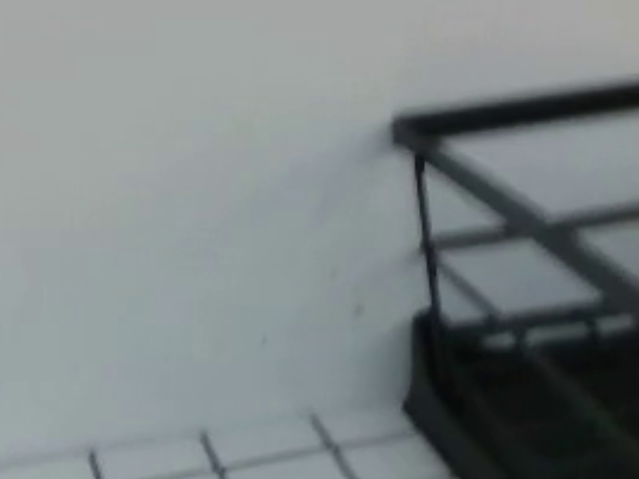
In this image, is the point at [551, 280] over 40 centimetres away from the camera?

yep

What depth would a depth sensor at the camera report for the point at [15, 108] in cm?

52.7 centimetres

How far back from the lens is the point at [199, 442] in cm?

59.3 centimetres

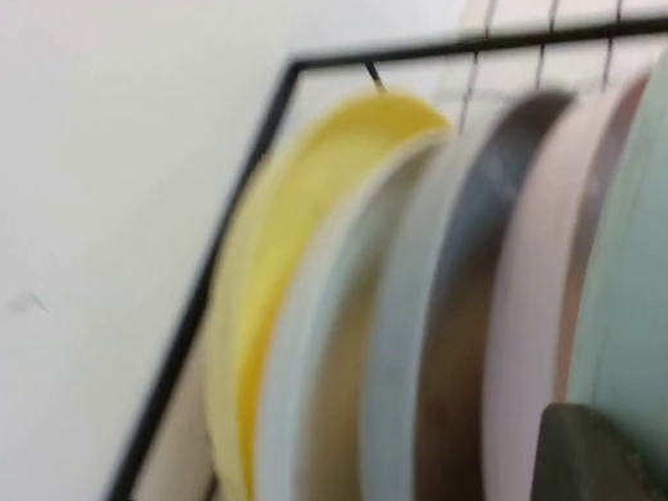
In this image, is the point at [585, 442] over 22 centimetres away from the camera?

nope

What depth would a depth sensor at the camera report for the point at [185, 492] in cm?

38.1 centimetres

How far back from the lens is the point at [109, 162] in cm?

34.5 centimetres

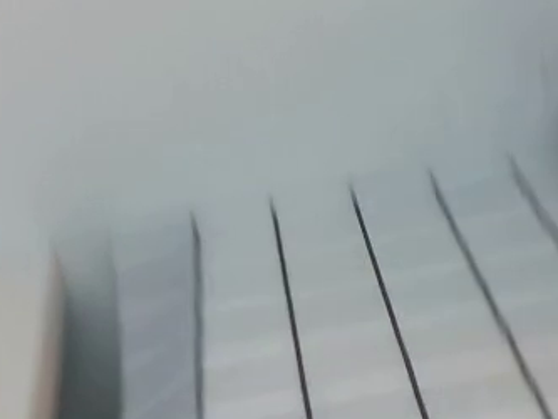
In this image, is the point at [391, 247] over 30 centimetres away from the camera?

yep

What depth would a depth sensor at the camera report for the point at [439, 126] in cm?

58.6 centimetres

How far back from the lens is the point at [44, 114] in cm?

54.7 centimetres

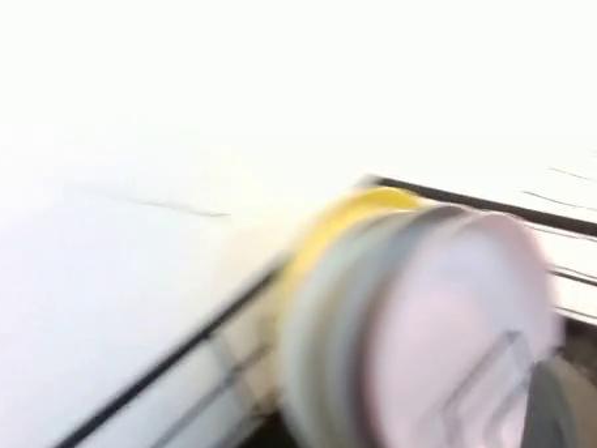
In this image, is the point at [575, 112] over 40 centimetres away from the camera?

yep

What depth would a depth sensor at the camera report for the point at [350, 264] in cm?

51.7 centimetres

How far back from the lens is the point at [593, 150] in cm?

91.1 centimetres

